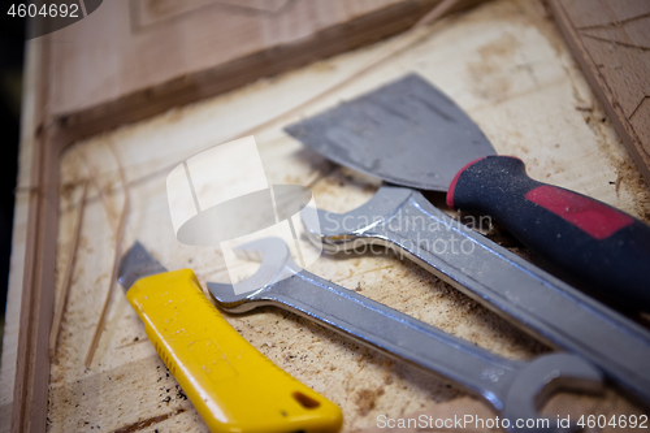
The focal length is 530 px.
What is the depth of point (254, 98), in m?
0.320
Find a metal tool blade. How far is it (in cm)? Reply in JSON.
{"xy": [397, 134], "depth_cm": 25.5}
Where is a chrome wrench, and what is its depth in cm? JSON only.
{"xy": [411, 340], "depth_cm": 18.6}
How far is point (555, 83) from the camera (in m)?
0.270
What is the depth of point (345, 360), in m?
0.206
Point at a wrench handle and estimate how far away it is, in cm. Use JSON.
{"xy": [394, 333], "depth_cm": 18.9}
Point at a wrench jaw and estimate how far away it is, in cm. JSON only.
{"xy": [354, 221], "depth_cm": 23.0}
